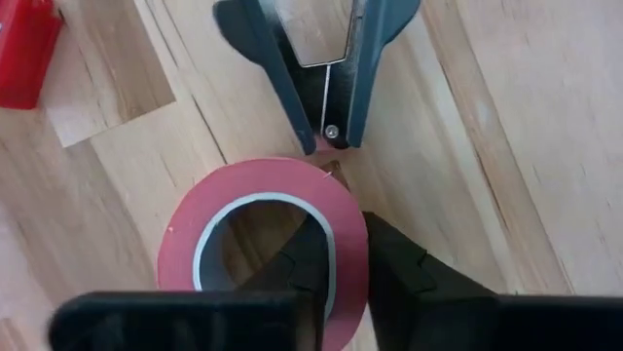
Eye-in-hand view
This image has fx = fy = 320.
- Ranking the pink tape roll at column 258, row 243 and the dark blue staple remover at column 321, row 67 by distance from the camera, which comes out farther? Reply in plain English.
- Farther: the pink tape roll
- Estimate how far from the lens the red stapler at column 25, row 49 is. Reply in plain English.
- 10.0 centimeters, roughly.
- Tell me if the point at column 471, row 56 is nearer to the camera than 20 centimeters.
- Yes
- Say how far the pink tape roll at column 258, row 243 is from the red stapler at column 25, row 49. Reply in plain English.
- Approximately 9.8 centimeters.
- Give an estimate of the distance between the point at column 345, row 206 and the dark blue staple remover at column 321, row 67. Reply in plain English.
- Straight line: 4.0 centimeters.
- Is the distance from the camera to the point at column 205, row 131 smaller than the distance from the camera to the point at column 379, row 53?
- No
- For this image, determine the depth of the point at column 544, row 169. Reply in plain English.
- The depth is 11.1 centimeters.
